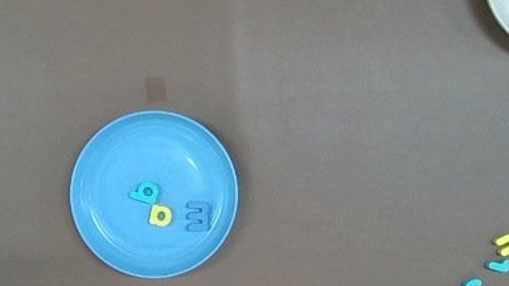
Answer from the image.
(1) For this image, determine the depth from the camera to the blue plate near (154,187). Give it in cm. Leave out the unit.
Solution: 62.0
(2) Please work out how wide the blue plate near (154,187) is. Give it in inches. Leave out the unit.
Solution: 7.8
